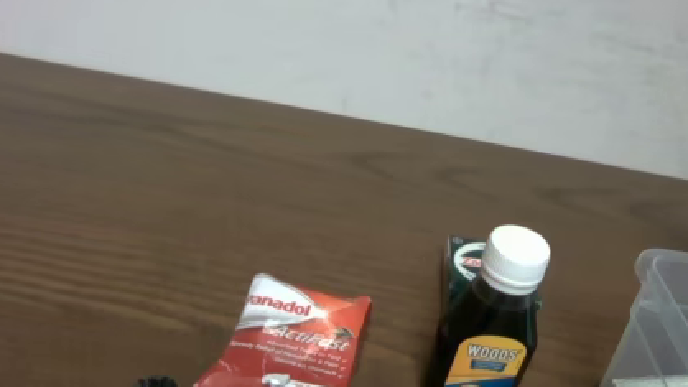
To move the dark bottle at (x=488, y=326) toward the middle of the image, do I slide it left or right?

left

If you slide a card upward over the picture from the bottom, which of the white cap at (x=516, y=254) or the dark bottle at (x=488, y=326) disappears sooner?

the dark bottle

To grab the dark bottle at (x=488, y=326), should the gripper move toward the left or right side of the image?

right

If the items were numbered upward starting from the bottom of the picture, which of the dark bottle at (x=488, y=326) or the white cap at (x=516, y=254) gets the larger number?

the white cap

